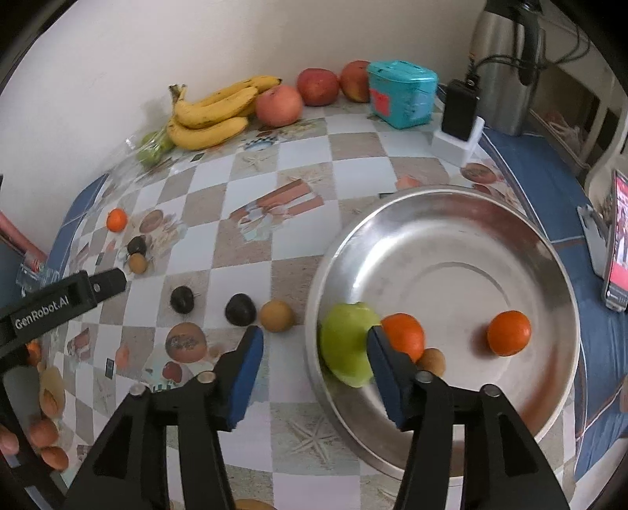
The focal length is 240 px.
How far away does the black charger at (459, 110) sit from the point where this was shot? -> 18.0 centimeters
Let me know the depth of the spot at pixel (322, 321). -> 15.7 centimeters
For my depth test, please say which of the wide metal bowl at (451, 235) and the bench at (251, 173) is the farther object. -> The bench
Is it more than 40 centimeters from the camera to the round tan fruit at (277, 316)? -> No
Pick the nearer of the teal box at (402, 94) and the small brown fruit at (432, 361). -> The small brown fruit
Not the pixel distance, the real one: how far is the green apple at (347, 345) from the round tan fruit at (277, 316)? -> 6.3 centimeters
